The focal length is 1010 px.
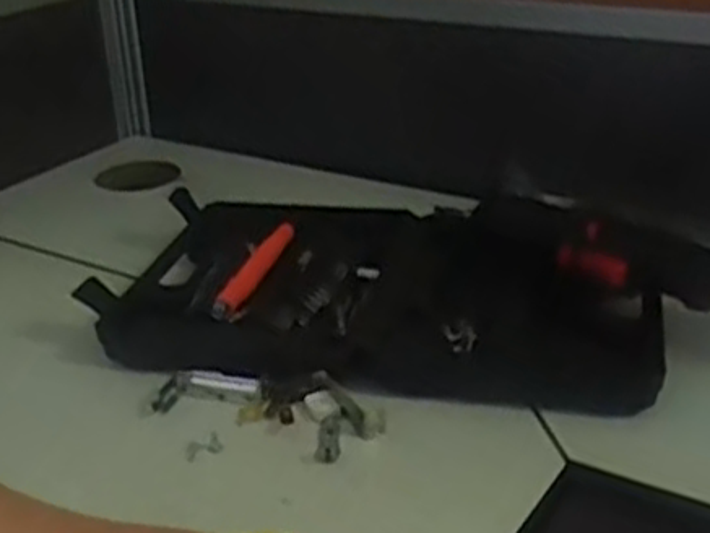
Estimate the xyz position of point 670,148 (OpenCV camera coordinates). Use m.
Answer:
(0.222, -0.083, 0.719)

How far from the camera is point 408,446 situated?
546mm

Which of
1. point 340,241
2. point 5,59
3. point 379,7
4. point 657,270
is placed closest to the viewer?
point 657,270

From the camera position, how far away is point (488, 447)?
54.6cm

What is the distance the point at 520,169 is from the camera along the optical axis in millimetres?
803

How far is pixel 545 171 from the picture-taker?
0.789 metres

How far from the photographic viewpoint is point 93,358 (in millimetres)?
631

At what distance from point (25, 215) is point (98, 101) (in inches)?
9.53

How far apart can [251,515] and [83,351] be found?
0.614ft

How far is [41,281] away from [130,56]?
35.9 cm

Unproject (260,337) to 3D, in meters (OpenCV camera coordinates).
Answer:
(-0.058, 0.044, 0.622)

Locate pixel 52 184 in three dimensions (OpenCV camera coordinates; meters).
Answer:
(-0.275, -0.075, 0.912)

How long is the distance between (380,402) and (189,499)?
0.121 m

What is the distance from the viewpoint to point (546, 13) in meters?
0.727

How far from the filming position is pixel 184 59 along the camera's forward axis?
935 millimetres

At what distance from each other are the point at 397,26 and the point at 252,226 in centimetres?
18.6

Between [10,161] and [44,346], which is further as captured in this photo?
[10,161]

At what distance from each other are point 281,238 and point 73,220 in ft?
0.645

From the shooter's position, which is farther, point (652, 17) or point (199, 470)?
point (652, 17)

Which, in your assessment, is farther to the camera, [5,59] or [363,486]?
[5,59]

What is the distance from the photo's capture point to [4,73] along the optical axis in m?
1.026

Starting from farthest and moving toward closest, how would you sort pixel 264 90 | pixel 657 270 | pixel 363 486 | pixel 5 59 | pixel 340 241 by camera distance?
pixel 5 59, pixel 264 90, pixel 340 241, pixel 657 270, pixel 363 486

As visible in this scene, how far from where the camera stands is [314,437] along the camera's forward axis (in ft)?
1.804
